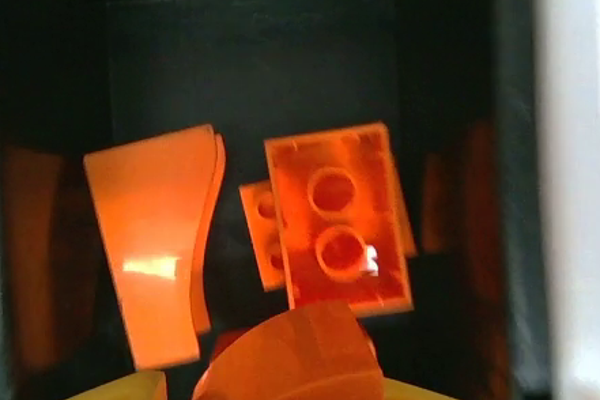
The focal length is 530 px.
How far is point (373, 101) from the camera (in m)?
0.178
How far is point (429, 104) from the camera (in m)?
0.146
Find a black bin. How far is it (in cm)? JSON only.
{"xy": [125, 8], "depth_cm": 18.0}
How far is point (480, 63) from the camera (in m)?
0.111
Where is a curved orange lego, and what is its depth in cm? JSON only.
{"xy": [155, 185], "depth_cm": 15.0}
